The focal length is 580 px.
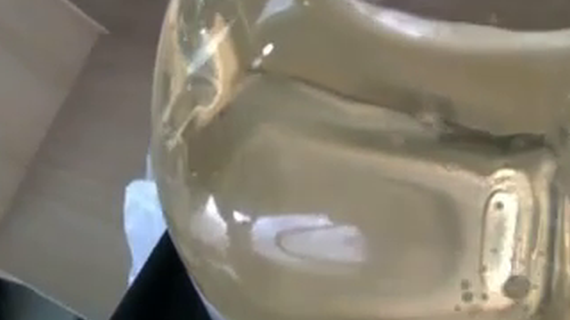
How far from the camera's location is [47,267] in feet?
2.136

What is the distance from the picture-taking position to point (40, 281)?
25.37 inches

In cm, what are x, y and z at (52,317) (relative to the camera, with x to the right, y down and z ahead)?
(-66.3, 45.6, 173.6)

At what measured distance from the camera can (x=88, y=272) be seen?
2.003 feet

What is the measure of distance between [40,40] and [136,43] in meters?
0.112

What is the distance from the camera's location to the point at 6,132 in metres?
0.741

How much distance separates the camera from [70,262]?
633mm

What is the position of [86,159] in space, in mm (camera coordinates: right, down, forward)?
(-227, 0, 702)

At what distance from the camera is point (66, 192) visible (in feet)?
2.277

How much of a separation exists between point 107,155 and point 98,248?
116mm

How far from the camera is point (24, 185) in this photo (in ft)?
2.458

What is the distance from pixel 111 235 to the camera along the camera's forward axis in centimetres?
61.6

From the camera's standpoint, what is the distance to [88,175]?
688mm

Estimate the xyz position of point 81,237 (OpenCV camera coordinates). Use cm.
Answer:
(-21.4, 8.3, 64.2)
